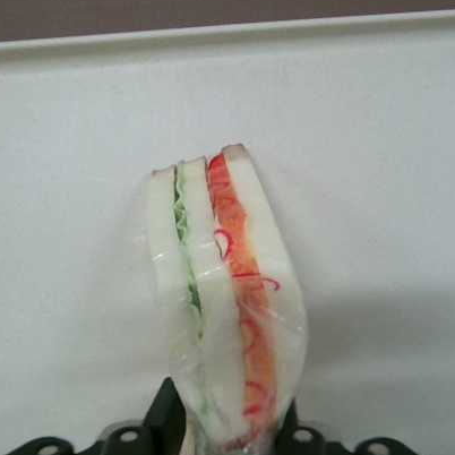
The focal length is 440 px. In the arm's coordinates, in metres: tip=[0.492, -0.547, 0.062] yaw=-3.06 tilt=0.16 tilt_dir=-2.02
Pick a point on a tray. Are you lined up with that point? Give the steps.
Tray: pixel (33, 153)
Going straight down, the gripper lands at: (229, 401)
Gap right in the picture ~ -0.091 m
Gap up in the picture ~ 0.103 m
Picture right, in the arm's axes = (cos(yaw), sin(yaw)) = (cos(-3.06), sin(-3.06)) = (-0.997, -0.082)
Picture up, in the arm's axes = (-sin(yaw), cos(yaw)) = (0.082, -0.997)
Move = gap right * picture right + gap up * picture up = -0.091 * (-0.997, -0.082) + 0.103 * (0.082, -0.997) = (0.099, -0.095) m
Goal = tip + move = (0.492, -0.547) + (0.099, -0.095) = (0.591, -0.642) m
Length of the move = sqrt(0.099**2 + (-0.095)**2) = 0.137 m
Lined up (within 0.02 m)? 0.137 >= 0.02, so no
